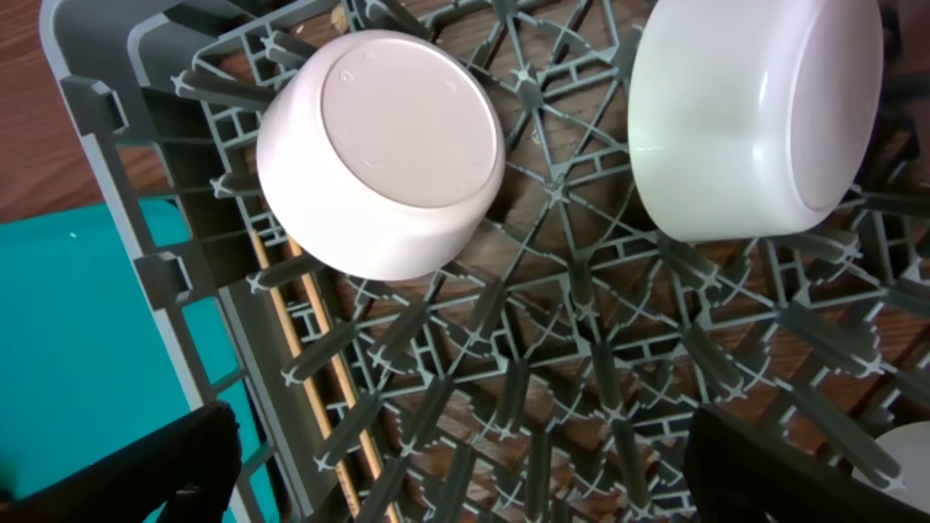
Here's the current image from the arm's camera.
(1) If the gripper moves 8 cm in the direction it points, is it still short of the pink bowl seen at (381, 151), or not?
a. No
b. Yes
Solution: b
(2) Can you tell me the distance from the gripper's fingers to the white bowl seen at (756, 116)?
a. 14.1 cm
b. 8.9 cm
Solution: a
(3) left or right of the jaws: the pink bowl seen at (381, 151)
a. left
b. right
Solution: a
